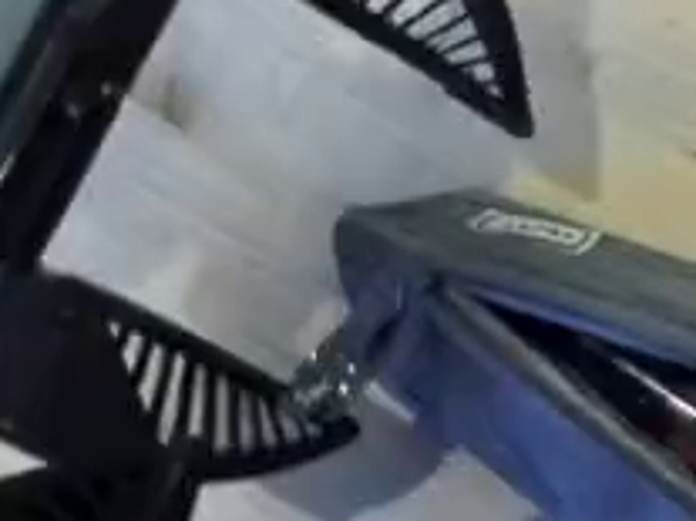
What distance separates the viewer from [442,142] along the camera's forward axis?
1.421 feet

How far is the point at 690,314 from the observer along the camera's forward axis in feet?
1.023

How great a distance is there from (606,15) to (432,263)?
14.8cm

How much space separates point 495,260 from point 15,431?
0.422 feet

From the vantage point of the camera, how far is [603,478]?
32.1 centimetres

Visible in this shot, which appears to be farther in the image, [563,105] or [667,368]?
[563,105]

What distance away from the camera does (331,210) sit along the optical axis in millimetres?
441

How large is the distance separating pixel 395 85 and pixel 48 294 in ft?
0.581

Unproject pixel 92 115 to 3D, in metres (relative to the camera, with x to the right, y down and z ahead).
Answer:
(-0.058, -0.033, 0.292)

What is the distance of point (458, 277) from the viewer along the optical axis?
0.319 metres

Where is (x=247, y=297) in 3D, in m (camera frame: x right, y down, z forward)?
(-0.035, 0.014, 0.443)

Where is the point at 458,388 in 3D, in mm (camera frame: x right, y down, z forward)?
(32, 37, 349)

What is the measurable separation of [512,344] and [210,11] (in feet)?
0.719

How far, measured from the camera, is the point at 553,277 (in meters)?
0.320

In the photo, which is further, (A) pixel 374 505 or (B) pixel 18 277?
(A) pixel 374 505

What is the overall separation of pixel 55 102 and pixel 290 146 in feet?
0.563

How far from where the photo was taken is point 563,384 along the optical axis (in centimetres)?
30.8

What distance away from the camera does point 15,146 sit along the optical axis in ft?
0.934

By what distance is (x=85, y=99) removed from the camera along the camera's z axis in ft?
0.947

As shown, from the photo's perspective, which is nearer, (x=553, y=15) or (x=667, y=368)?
(x=667, y=368)

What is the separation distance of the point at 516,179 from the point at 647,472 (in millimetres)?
145
